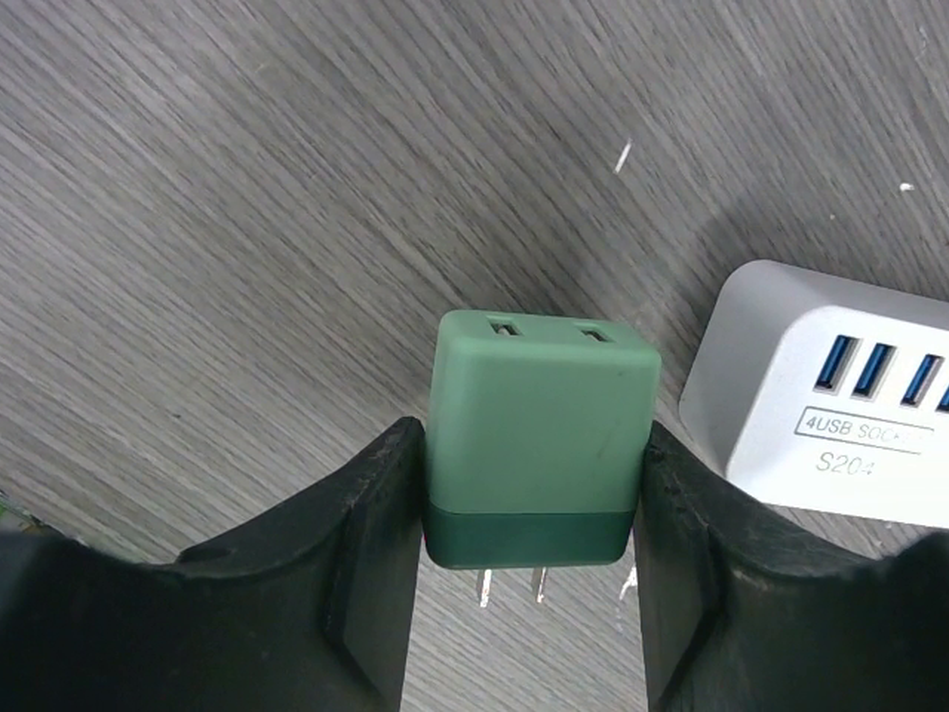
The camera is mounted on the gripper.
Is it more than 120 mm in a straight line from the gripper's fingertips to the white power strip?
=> No
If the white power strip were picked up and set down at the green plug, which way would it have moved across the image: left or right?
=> left
